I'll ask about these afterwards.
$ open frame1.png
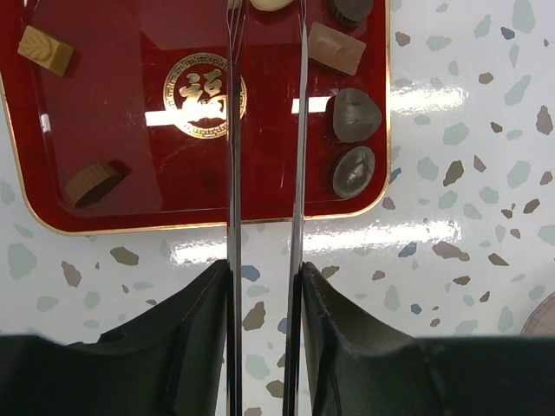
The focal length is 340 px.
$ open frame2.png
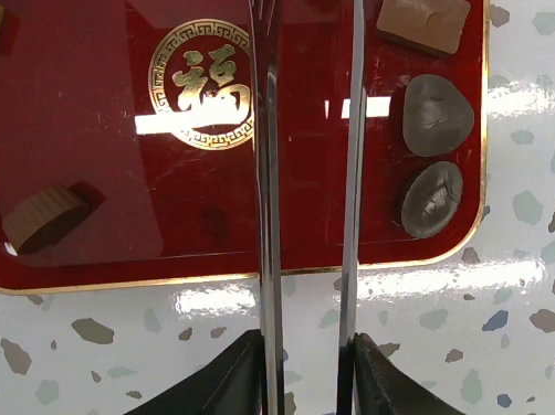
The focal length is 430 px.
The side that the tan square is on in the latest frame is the right.
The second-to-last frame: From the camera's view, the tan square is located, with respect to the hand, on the left.
